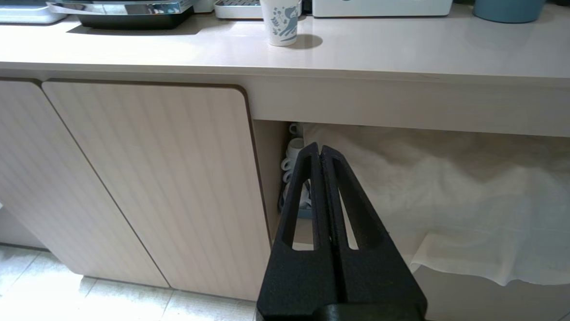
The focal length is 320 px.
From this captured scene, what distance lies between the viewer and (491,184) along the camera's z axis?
699mm

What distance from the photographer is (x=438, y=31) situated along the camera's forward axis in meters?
0.584

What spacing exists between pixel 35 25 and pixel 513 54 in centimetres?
98.8

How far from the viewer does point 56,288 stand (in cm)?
123.1

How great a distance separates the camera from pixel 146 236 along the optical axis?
3.020 feet

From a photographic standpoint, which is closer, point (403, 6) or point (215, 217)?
point (403, 6)

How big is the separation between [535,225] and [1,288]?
71.58 inches

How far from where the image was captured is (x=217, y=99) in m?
0.555

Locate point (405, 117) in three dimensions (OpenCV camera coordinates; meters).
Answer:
(0.201, -0.072, 0.523)

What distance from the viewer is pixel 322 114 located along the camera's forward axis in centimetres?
55.1

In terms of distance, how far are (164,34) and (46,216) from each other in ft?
2.305

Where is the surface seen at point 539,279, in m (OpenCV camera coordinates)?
(0.608, 0.284, 0.727)

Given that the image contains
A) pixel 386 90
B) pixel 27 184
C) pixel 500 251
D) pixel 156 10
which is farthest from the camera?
pixel 27 184

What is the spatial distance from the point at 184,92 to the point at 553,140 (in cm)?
82.2

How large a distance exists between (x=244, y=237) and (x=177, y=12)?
542 mm

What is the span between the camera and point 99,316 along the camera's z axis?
1.140 meters

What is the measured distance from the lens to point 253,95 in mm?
552

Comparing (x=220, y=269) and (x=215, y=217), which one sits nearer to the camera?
(x=215, y=217)

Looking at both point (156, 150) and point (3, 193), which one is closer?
point (156, 150)

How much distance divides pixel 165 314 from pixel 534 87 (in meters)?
1.224

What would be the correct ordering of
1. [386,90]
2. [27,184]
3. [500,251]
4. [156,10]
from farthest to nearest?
[27,184]
[500,251]
[156,10]
[386,90]

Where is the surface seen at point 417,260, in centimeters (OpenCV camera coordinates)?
(32.9, 24.7, 76.8)

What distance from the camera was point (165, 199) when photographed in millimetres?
780
